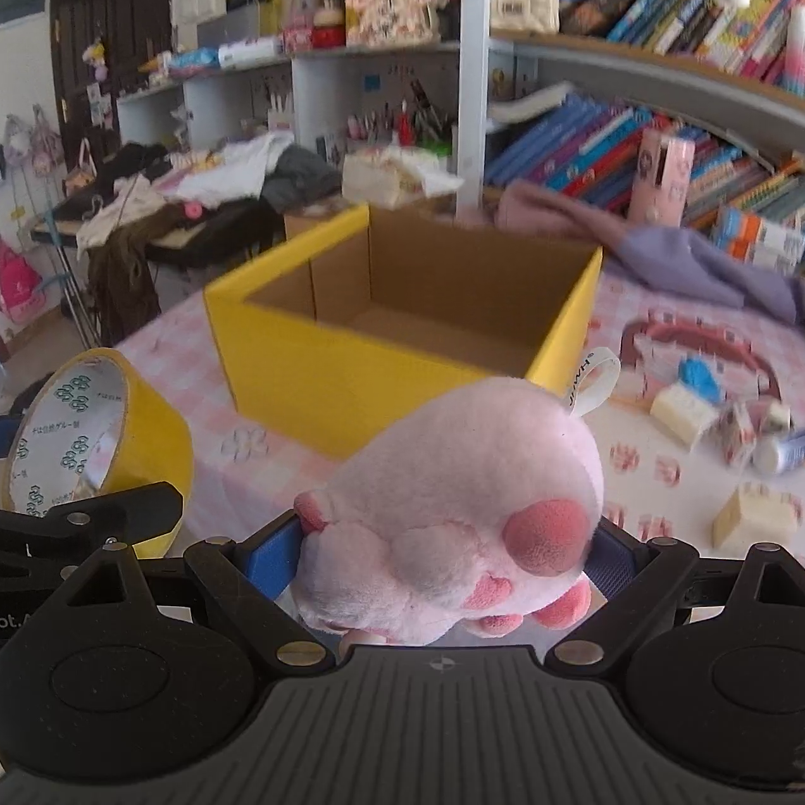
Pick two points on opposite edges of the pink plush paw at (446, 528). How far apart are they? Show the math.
Real span ~ 5.8 cm
Edge pixels: (433, 399), (457, 624)
Span in pixels = sqrt((457 - 433)**2 + (624 - 399)**2) = 226 px
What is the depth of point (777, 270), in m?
0.583
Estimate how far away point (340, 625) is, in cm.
11.2
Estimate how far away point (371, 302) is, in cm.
51.0
